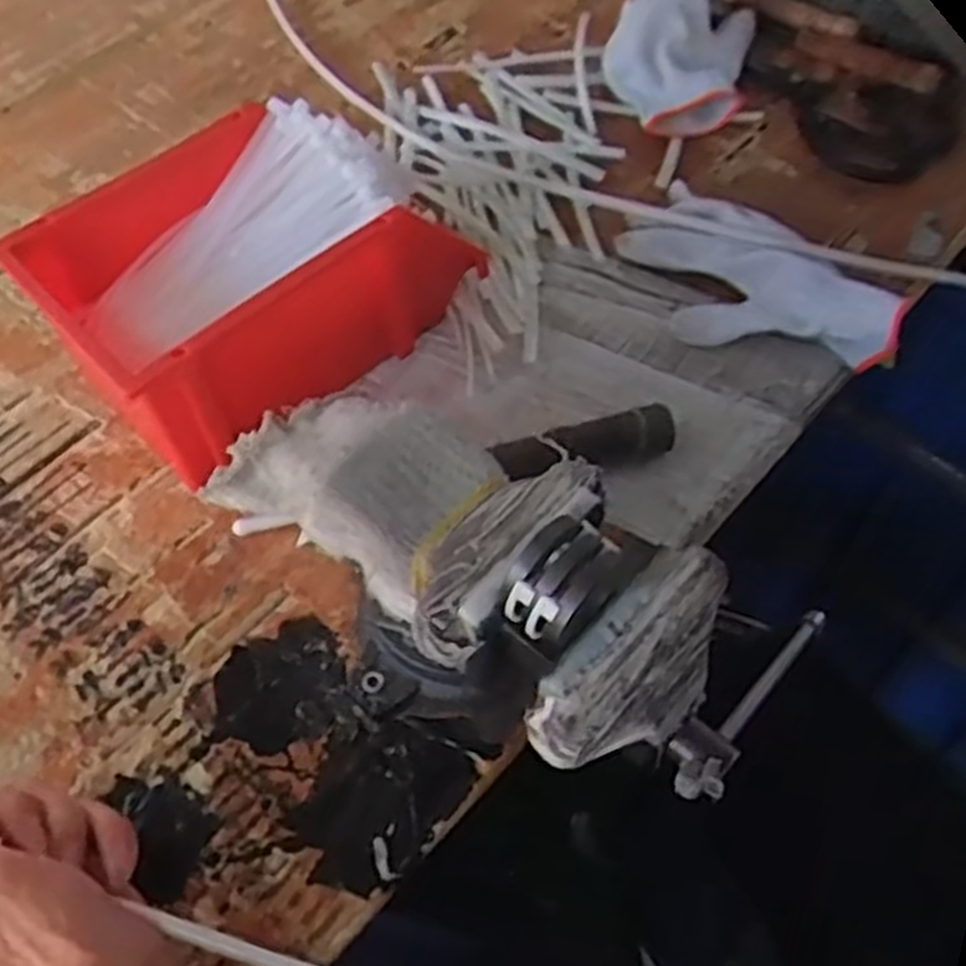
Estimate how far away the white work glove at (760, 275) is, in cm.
65.3
